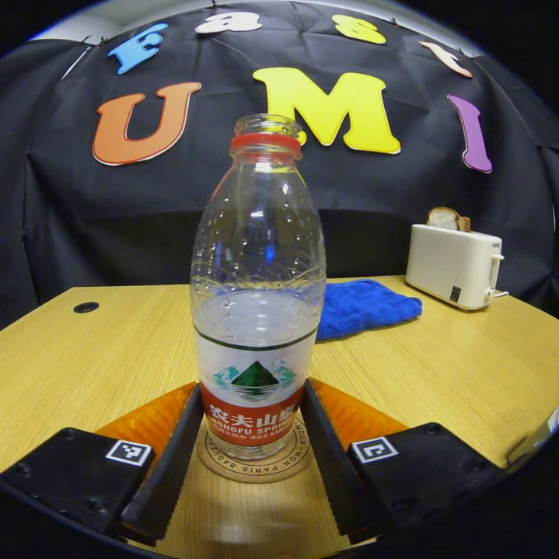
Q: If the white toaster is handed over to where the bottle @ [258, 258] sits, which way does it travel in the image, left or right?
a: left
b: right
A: a
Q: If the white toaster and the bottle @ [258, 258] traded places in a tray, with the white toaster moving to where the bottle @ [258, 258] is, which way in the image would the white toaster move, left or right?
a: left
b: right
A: a
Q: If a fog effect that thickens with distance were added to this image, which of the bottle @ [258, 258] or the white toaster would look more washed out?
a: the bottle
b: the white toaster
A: b
